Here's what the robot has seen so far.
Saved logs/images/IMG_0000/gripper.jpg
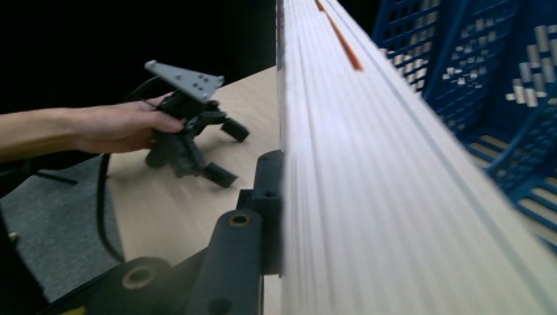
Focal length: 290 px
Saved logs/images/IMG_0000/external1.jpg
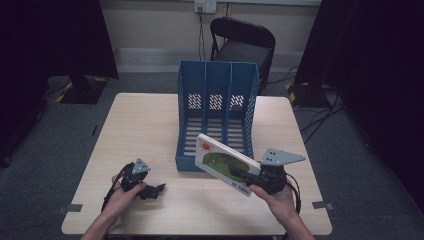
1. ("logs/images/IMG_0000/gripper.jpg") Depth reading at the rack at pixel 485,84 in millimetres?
327 millimeters
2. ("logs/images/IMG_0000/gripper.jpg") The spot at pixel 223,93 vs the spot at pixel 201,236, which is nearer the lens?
the spot at pixel 201,236
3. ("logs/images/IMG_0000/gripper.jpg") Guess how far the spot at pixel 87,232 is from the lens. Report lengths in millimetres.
1340 millimeters
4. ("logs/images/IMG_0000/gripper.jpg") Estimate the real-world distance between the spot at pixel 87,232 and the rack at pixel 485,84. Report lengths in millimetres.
1589 millimeters
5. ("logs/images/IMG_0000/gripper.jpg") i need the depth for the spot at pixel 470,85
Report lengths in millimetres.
311 millimeters
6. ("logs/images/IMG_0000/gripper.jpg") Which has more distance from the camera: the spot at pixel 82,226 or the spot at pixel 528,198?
the spot at pixel 82,226
